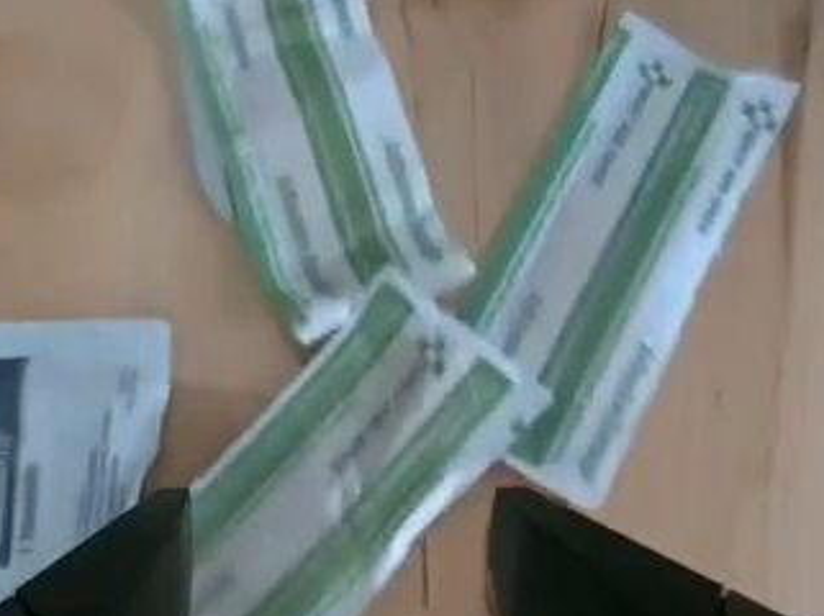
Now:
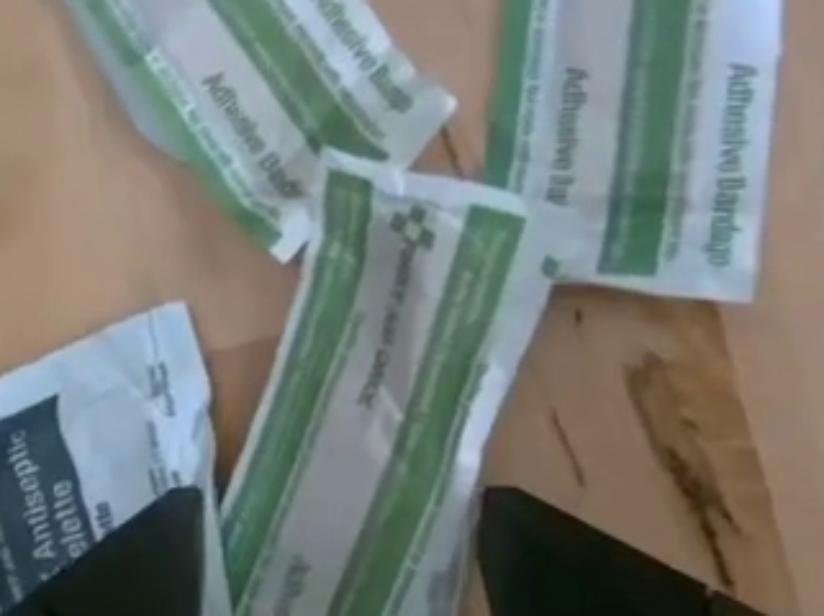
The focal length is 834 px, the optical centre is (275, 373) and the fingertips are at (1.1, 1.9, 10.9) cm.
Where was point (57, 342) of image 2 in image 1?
[44, 314]
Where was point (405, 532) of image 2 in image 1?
[325, 585]
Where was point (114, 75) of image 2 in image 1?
[198, 137]
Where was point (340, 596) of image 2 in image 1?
out of view
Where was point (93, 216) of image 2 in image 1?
[126, 230]
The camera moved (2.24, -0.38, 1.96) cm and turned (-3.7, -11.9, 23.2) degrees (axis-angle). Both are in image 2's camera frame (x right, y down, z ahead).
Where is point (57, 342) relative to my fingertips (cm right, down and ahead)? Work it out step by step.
Match in image 1: (44, 314)
Lens distortion: small
With the camera's turn undone = (44, 314) rotated by (3.7, 11.9, -23.2) degrees = (203, 323)
Parallax in x = 203 - 57 = 146 px
Pixels from centre = 203 - 275 = -72 px
Depth = (focal length · move right - pixels from centre · move ahead) / parallax = (834 · 2.24 - (-72) · 1.96) / 146 = (1868.16 - (-141.12)) / 146 = 2009.28 / 146 = 13.8 cm
Right of the camera = (x - centre x) · depth / focal length = (57 - 275) · 13.8 / 834 = -3.6 cm
Down from the camera = (y - centre y) · depth / focal length = (342 - 373) · 13.8 / 834 = -0.5 cm
Offset = (right, down, depth) - fingertips = (-3.6, -0.5, 13.8) - (1.1, 1.9, 10.9) = (-4.7, -2.4, 2.9) cm
Between the fingers? no
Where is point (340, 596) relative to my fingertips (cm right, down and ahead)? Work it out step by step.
Match in image 1: out of view, so can't triangulate
Estimated depth ≈ 11.8 cm
Right of the camera = (x - centre x) · depth / focal length = (340 - 275) · 11.8 / 834 = 0.9 cm
Down from the camera = (y - centre y) · depth / focal length = (596 - 373) · 11.8 / 834 = 3.2 cm
Offset = (right, down, depth) - fingertips = (0.9, 3.2, 11.8) - (1.1, 1.9, 10.9) = (-0.2, 1.3, 0.9) cm
Between the fingers? maybe
